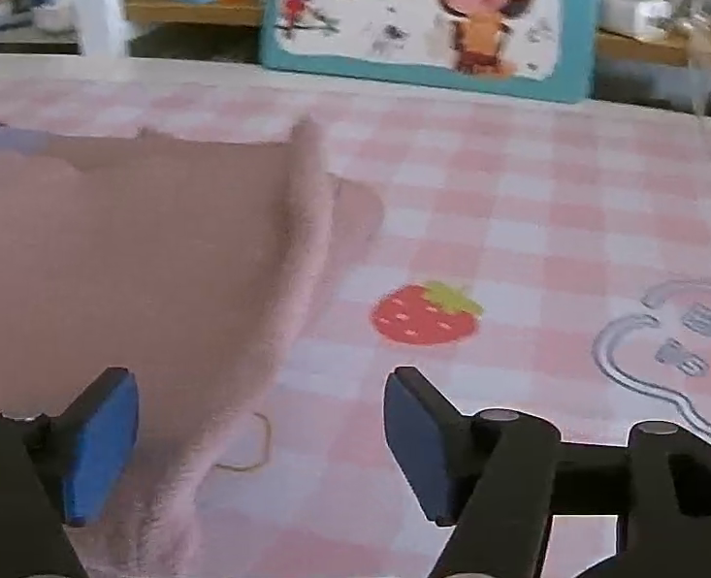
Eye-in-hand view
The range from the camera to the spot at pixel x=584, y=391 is 0.22 metres.
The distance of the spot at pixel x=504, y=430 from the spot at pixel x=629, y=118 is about 0.39 metres.
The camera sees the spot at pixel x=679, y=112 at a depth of 0.44 metres.
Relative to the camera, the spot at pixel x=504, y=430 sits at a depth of 0.09 metres.
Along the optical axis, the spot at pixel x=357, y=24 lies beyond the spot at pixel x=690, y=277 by 0.22 metres.
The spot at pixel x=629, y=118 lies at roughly 0.43 metres from the camera.
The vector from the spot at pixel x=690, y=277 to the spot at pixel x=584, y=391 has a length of 0.09 metres.
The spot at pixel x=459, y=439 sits 0.10 metres from the camera.
